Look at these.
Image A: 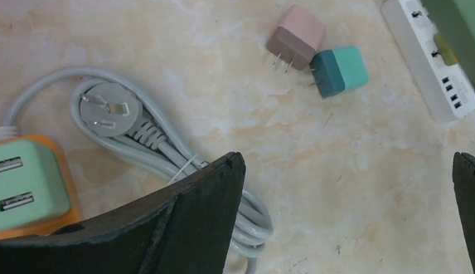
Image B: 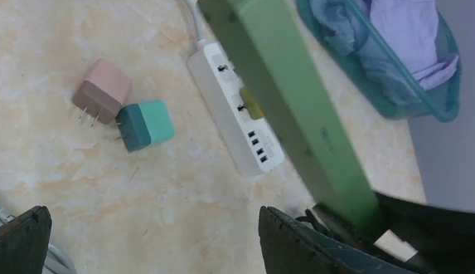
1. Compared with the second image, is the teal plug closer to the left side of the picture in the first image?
no
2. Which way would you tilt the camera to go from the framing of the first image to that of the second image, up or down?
up
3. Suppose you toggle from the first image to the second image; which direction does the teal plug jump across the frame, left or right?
left
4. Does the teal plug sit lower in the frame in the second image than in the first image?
yes
